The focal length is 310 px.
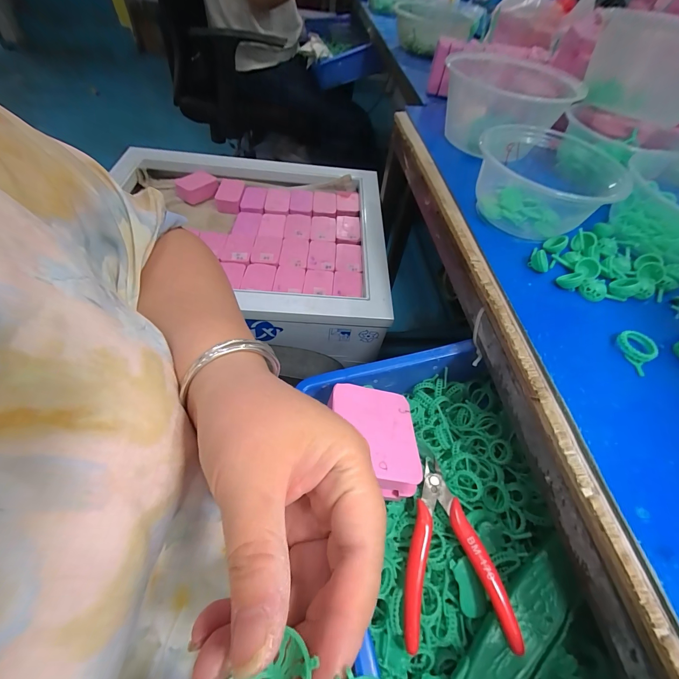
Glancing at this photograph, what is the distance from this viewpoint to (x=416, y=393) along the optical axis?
1.077 ft

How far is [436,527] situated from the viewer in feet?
0.823

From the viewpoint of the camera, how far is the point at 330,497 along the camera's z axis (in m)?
0.117

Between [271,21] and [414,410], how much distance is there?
1.109m

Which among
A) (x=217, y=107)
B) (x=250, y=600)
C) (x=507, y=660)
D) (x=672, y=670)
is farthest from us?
(x=217, y=107)

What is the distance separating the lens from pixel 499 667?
0.203m

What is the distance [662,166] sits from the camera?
32.8 centimetres

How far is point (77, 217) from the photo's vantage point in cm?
17.5

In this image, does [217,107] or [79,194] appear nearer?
[79,194]

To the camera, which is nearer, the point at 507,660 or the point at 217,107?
the point at 507,660

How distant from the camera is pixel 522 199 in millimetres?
326

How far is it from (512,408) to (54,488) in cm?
27.5

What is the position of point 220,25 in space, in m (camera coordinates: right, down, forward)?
(-0.316, -0.839, 0.835)

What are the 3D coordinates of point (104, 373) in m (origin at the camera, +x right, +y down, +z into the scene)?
(-0.097, 0.014, 0.129)

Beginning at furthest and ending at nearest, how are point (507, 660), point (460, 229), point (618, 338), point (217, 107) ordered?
1. point (217, 107)
2. point (460, 229)
3. point (618, 338)
4. point (507, 660)

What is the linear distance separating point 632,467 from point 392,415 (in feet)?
0.513

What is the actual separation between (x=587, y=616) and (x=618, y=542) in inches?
4.27

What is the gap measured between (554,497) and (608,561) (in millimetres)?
42

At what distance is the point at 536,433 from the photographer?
0.728ft

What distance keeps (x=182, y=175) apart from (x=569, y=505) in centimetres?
73.8

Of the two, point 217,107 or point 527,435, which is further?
point 217,107

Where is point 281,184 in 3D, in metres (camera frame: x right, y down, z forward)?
(-0.118, -0.318, 0.639)

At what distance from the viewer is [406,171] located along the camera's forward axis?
46.0cm
